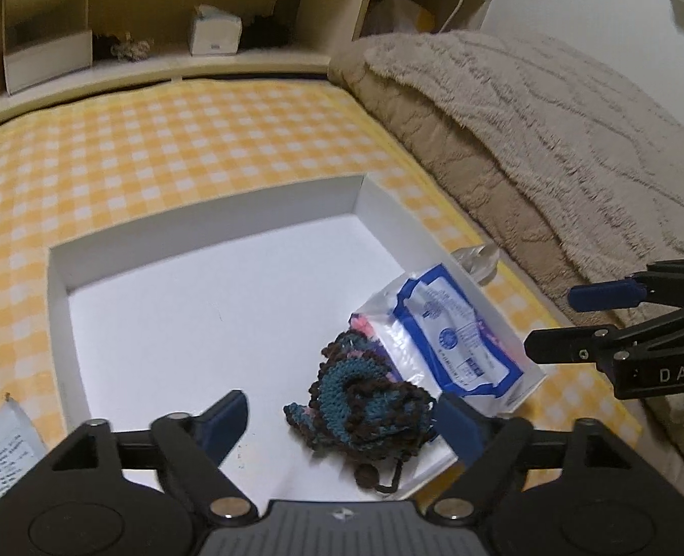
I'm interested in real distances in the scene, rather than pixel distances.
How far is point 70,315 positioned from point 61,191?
0.575ft

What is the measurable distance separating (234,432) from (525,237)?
1.414 ft

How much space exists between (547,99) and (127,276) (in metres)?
0.532

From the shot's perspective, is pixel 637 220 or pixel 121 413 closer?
pixel 121 413

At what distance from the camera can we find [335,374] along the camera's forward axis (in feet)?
0.724

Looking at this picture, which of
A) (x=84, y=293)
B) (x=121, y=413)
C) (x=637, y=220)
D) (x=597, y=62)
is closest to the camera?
(x=121, y=413)

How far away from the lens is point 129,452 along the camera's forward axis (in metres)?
0.076

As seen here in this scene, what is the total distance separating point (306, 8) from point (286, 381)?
0.851 m

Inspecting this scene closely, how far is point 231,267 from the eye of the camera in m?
0.324

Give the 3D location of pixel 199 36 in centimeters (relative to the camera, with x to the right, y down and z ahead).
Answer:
(-25.9, -45.2, 55.9)

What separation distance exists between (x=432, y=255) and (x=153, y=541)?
325 millimetres

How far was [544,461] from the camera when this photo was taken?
0.077 metres

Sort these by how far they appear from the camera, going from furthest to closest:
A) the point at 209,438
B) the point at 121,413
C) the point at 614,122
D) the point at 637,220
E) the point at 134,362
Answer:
the point at 614,122
the point at 637,220
the point at 134,362
the point at 121,413
the point at 209,438

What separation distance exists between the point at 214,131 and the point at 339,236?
238mm

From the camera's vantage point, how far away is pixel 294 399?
0.256 metres

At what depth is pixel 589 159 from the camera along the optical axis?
376mm

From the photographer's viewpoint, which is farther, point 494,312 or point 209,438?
point 494,312

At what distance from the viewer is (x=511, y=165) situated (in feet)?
1.432

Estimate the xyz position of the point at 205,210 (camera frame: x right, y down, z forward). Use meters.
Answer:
(-0.118, -0.060, 0.311)

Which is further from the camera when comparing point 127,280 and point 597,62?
point 597,62

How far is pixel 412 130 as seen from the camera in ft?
1.755

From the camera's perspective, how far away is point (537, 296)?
16.54 inches

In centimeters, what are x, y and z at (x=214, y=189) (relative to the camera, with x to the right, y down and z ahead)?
(-13.7, -9.7, 38.4)
